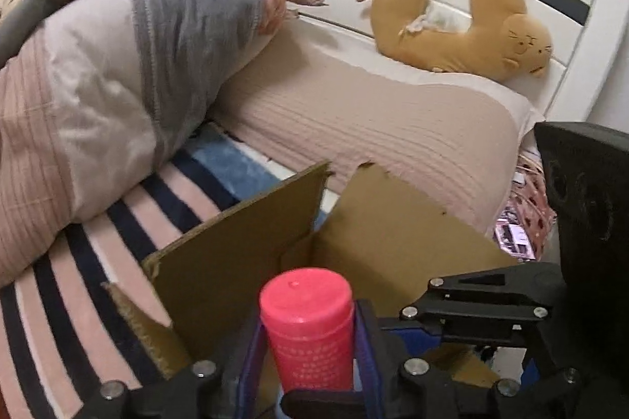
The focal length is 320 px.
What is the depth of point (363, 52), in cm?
63.7
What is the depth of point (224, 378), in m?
0.076
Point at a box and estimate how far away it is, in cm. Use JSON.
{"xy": [387, 237], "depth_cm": 22.4}
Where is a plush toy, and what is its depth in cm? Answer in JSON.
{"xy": [504, 42], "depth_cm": 44.2}
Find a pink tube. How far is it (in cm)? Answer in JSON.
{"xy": [307, 306], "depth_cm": 9.5}
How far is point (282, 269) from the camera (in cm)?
24.8
